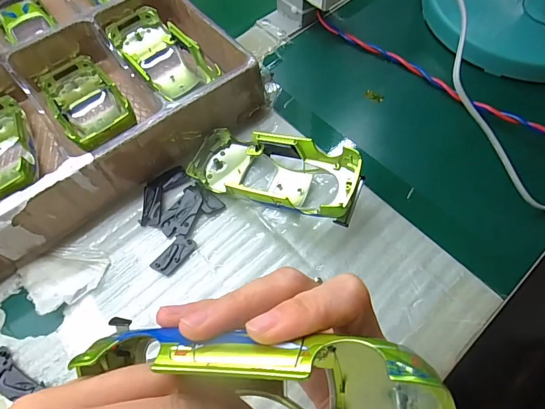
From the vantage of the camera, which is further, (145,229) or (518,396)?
(518,396)

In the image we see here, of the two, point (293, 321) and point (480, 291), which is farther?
point (480, 291)

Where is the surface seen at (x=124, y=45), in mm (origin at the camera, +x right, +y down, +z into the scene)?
(-143, -154, 355)

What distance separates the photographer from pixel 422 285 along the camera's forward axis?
25.8cm

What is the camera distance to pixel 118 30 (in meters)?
0.351

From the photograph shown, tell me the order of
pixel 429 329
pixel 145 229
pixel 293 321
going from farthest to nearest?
1. pixel 145 229
2. pixel 429 329
3. pixel 293 321

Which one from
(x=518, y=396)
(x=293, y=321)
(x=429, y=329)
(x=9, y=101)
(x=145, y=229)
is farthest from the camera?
(x=518, y=396)

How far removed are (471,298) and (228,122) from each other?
231mm

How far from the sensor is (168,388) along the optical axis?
0.419 feet

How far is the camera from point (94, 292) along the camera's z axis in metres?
0.264

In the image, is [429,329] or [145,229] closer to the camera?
[429,329]

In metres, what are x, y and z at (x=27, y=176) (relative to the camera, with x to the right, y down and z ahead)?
(-0.171, -0.020, 0.256)

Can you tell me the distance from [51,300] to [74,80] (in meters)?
0.212

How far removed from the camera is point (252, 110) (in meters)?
0.322

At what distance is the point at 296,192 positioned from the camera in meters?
0.291

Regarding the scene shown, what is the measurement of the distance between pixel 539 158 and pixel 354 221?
0.592 feet

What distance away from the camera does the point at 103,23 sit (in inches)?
13.38

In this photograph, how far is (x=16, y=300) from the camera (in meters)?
0.266

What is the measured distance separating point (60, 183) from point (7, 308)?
10.1cm

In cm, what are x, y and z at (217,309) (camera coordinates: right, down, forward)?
(-2.0, 3.8, 13.2)

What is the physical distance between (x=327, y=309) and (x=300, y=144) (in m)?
0.174

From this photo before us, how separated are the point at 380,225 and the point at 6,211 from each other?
10.27 inches

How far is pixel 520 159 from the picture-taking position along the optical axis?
0.326 m
